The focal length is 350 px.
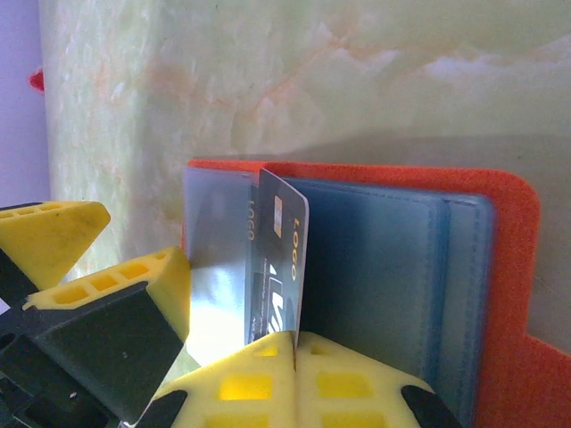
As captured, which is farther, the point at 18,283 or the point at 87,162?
the point at 87,162

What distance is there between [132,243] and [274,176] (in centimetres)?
17.6

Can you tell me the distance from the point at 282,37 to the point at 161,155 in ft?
0.353

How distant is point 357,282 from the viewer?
0.092 m

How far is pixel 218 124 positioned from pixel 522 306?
12.7 centimetres

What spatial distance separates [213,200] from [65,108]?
31.7 cm

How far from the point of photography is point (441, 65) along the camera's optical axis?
0.080 m

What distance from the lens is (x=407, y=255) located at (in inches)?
3.15

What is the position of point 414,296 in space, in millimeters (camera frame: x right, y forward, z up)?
(29, 79, -19)

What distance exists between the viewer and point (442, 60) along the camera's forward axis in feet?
0.262

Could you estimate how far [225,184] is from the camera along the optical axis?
0.144 metres

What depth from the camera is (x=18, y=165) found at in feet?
1.711

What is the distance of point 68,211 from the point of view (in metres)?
0.207

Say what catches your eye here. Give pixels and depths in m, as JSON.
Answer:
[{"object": "pinched card", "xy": [284, 259], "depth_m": 0.101}]

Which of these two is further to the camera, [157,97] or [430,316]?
[157,97]

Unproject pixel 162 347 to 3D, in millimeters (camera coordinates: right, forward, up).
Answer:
(-50, 137, -53)

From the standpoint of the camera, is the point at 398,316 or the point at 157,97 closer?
the point at 398,316

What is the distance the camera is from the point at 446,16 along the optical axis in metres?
0.078
